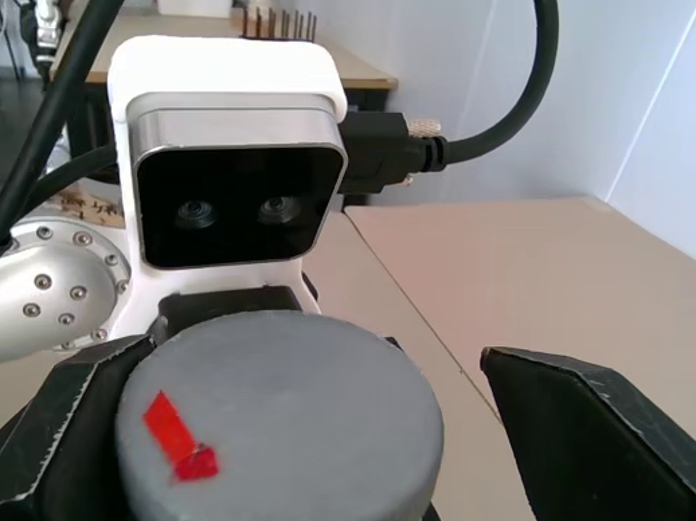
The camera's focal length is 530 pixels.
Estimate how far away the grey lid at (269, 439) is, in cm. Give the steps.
True size ~ 4.5 cm
Edge pixels: (118, 427), (440, 454)
Apparent size = sqrt((440 - 118)**2 + (454 - 427)**2) = 323 px
Depth = focal length * true size / apparent size = 530 * 4.5 / 323 = 7.4 cm
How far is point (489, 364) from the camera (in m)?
0.097
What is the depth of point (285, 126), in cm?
9.9
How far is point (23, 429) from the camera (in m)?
0.063
